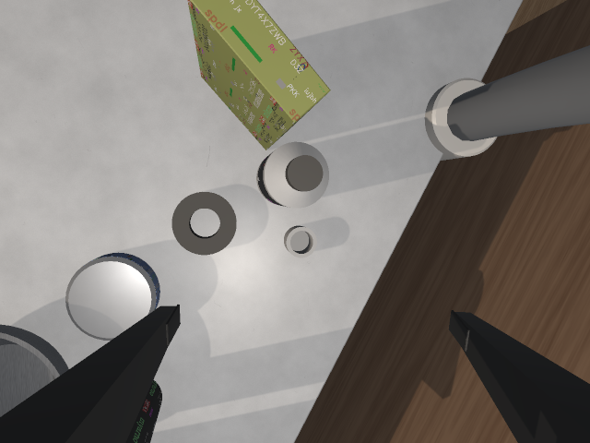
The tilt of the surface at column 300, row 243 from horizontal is 0 degrees.
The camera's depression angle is 79 degrees.
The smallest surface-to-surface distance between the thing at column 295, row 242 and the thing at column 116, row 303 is 5.6in.
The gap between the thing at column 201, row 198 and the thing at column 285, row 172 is 1.4in.
